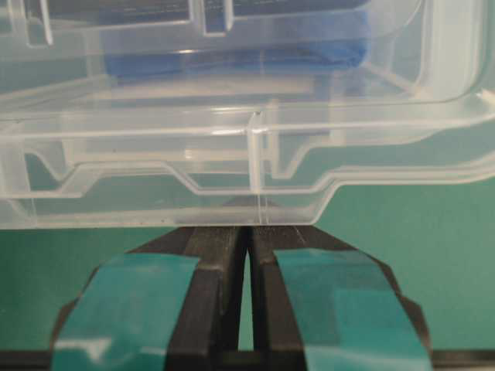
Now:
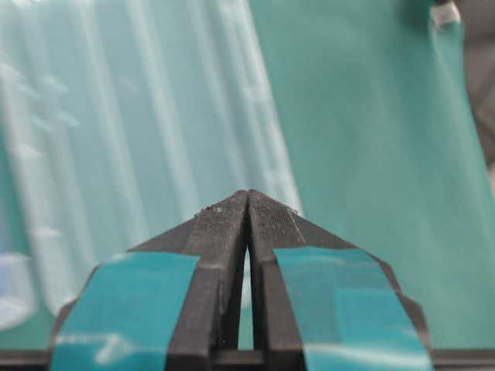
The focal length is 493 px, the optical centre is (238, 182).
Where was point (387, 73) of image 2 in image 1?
out of view
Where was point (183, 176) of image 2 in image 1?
out of view
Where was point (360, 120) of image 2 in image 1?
out of view
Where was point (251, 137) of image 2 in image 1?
out of view
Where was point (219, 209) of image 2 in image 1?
moved
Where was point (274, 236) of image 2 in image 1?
on the gripper
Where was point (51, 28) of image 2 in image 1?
out of view
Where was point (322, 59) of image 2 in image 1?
out of view
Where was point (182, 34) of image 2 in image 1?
out of view
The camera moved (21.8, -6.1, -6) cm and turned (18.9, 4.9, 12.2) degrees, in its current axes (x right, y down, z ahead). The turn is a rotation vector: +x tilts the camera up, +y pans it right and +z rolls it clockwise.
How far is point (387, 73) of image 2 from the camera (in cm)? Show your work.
Same point in image 1: out of view, so can't triangulate
Estimated depth ≈ 36.9 cm
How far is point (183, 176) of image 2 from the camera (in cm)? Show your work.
Same point in image 1: out of view, so can't triangulate
Estimated depth ≈ 37.5 cm
